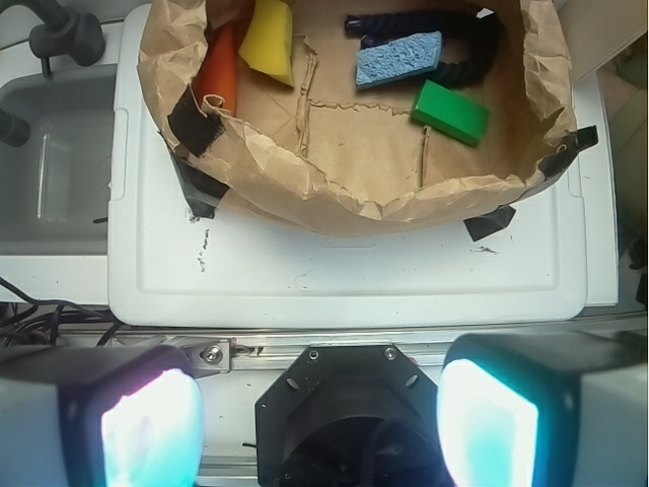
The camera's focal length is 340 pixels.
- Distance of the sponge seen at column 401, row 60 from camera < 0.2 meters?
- No.
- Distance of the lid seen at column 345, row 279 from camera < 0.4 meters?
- Yes.
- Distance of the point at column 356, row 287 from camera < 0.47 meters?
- Yes.
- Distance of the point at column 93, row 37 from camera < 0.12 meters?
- No.
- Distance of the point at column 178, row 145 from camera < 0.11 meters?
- No.
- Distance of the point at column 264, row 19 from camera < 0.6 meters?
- Yes.
